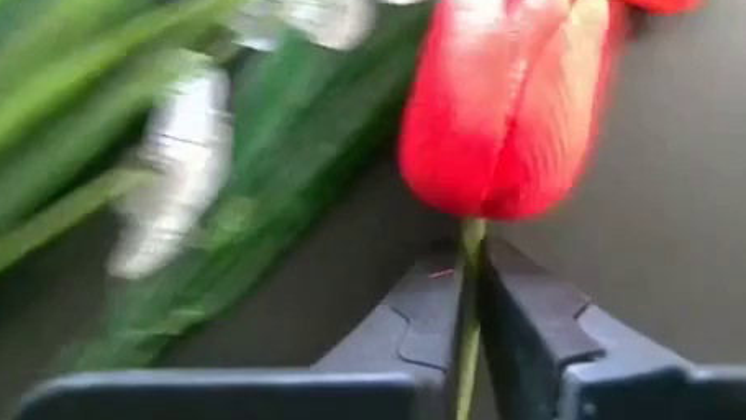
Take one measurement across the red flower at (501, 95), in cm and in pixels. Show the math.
Real size ~ 3.0 cm
Edge pixels: (416, 76), (592, 116)
Apparent size = sqrt((592 - 416)**2 + (116 - 76)**2) = 180 px
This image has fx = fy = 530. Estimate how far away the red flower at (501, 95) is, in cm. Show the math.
Depth = focal length * real size / apparent size = 530 * 3.0 / 180 = 8.8 cm
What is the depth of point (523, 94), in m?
0.08
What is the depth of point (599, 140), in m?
0.12
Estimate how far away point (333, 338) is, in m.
0.10
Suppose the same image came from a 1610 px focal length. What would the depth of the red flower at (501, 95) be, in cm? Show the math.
Depth = focal length * real size / apparent size = 1610 * 3.0 / 180 = 26.8 cm
